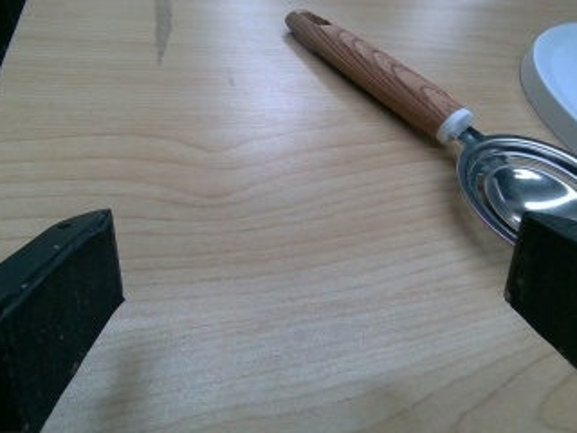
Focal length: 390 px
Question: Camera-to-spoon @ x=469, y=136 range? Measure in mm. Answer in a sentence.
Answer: From the viewpoint of this photo, the spoon @ x=469, y=136 is 175 millimetres away.

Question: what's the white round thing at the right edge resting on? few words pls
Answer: the wooden table

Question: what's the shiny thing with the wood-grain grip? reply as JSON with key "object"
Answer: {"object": "metal kitchen utensil, looks like an egg separator or slotted spoon"}

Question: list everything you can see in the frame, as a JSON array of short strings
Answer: ["wooden table", "metal egg separator or slotted spoon with brown handle", "white round object, partly in view", "two black gripper fingers"]

